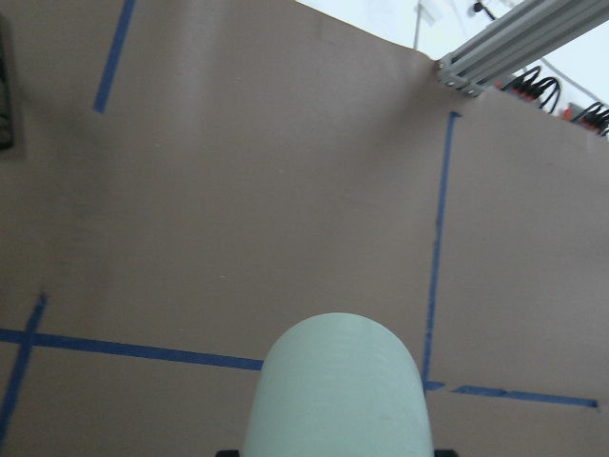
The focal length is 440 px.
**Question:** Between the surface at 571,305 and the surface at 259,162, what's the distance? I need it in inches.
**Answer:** 19in

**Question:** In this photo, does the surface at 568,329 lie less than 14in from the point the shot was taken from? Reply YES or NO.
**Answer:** NO

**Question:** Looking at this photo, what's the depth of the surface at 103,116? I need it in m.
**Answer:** 0.41m

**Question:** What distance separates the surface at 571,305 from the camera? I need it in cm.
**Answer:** 62cm

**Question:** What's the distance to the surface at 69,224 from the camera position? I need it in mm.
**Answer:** 386mm

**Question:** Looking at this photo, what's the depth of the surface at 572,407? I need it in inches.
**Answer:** 23in

